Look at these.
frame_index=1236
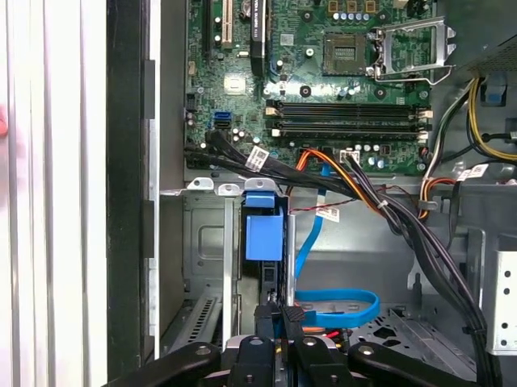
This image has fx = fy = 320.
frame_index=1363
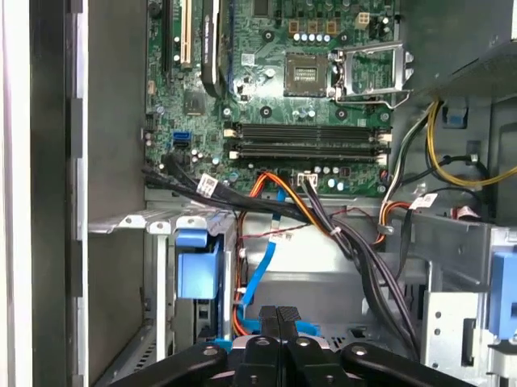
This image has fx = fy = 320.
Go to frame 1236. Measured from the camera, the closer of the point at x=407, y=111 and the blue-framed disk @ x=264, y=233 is the blue-framed disk @ x=264, y=233.
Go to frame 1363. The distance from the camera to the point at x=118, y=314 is 0.27 metres.
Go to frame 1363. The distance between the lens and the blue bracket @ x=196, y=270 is 0.19 metres.
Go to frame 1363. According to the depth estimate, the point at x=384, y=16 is 0.31 metres from the camera.
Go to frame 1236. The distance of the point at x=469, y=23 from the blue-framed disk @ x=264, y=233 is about 0.26 metres.
